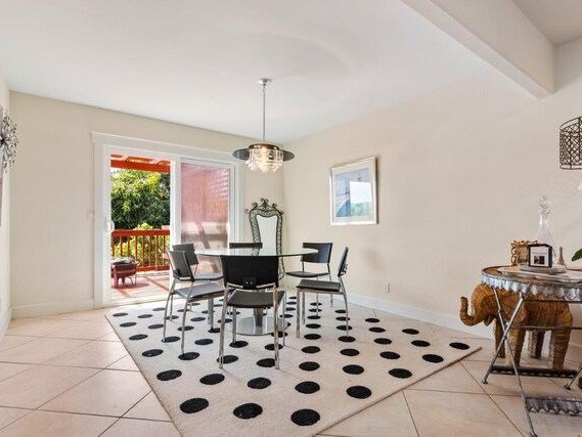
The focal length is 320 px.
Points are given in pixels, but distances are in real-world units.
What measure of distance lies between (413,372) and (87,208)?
12.6 ft

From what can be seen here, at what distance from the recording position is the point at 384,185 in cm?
371

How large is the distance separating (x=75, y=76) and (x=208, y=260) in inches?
107

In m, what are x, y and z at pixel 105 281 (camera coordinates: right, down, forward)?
(-2.24, 0.77, 3.95)

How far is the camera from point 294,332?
2.98 m

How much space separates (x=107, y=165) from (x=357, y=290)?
137 inches

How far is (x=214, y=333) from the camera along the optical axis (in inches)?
117

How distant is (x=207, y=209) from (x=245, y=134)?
1.29 meters

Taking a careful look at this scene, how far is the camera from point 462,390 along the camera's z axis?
1912 mm

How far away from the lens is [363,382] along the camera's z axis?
2.02 m

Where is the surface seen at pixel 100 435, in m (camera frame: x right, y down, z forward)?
(-0.91, 1.04, 1.56)

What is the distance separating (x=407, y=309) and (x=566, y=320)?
1537 millimetres

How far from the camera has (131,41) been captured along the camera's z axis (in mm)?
2445

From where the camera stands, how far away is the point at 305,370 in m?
2.19

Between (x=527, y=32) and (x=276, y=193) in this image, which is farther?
(x=276, y=193)

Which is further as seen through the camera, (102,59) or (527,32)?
(102,59)

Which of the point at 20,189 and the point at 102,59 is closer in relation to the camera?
the point at 102,59

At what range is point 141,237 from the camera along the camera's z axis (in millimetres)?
6286

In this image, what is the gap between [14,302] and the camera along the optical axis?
345 centimetres

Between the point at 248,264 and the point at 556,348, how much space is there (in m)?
2.17

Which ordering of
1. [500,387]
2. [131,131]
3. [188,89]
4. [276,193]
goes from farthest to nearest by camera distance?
[276,193]
[131,131]
[188,89]
[500,387]

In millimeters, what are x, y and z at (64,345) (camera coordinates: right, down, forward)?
(-1885, 1060, 2725)

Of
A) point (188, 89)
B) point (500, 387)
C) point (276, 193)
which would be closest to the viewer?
point (500, 387)
